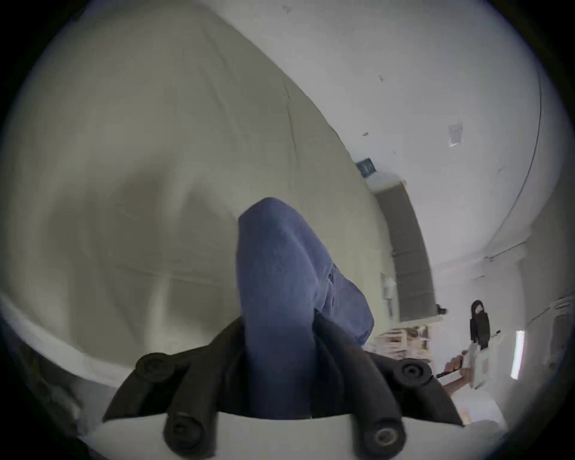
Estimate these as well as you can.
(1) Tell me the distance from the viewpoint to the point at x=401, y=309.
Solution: In camera coordinates, the point at x=401, y=309 has a depth of 89.5 cm.
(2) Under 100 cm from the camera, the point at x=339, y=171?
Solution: yes
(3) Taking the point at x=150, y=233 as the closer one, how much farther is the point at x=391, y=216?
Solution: Along the viewing axis, the point at x=391, y=216 lies beyond the point at x=150, y=233 by 109.9 cm.
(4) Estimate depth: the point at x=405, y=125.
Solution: The distance from the camera to the point at x=405, y=125 comes out to 87.0 cm.
